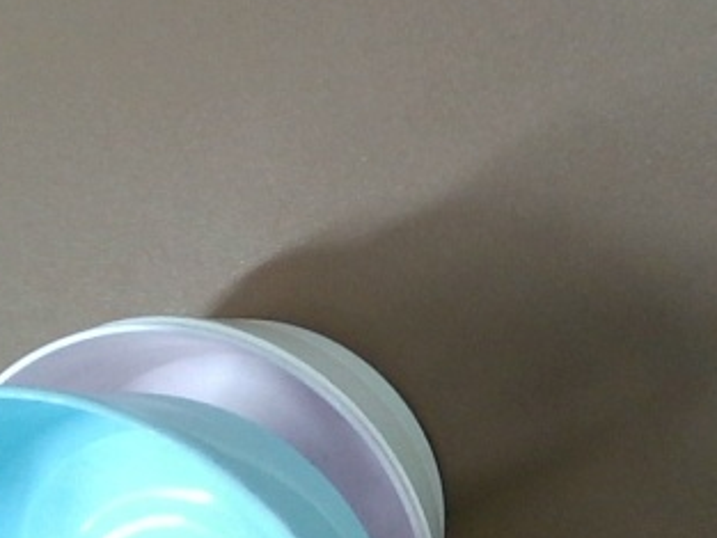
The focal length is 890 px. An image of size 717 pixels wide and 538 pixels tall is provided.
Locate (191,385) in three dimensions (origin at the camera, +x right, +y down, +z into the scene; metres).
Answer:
(-0.041, 0.029, 0.221)

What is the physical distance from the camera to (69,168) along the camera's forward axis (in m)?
0.25

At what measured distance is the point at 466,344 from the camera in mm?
219

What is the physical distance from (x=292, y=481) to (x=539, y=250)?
8.3 cm

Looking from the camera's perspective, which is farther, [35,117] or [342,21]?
[35,117]

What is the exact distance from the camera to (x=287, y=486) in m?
0.16

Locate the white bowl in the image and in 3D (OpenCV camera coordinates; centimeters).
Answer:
(374, 415), at (0.4, 3.5, 20.8)

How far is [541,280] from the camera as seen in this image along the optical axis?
0.687ft

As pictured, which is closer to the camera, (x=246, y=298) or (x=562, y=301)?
(x=562, y=301)

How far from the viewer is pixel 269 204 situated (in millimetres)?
231

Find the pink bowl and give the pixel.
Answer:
[305,438]

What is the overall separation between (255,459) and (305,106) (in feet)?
0.31

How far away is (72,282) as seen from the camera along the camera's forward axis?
25.2cm

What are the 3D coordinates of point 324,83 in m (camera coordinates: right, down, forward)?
(-0.008, -0.044, 0.222)

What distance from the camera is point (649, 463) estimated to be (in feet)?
0.68

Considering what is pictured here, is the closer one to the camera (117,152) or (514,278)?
(514,278)

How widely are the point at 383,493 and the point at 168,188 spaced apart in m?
0.10

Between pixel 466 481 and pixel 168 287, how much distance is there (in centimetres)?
9.5

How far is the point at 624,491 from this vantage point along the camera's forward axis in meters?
0.21
